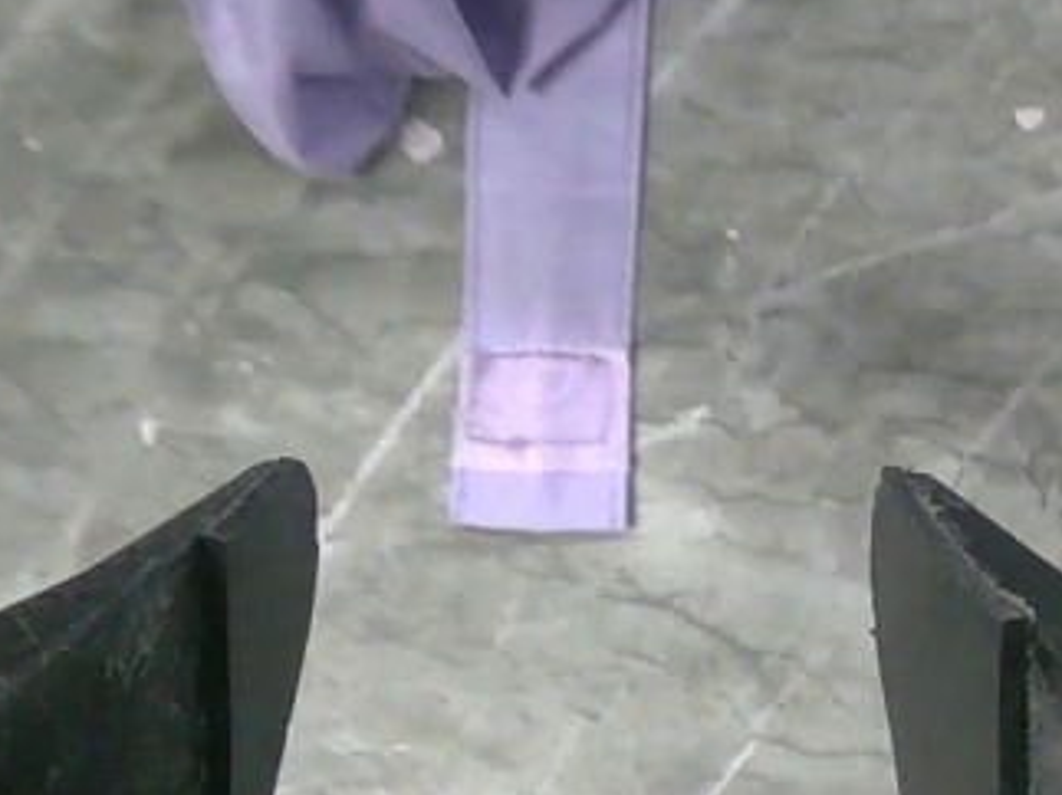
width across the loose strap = 2.9 cm
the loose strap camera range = 23.0 cm
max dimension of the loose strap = 7.5 cm
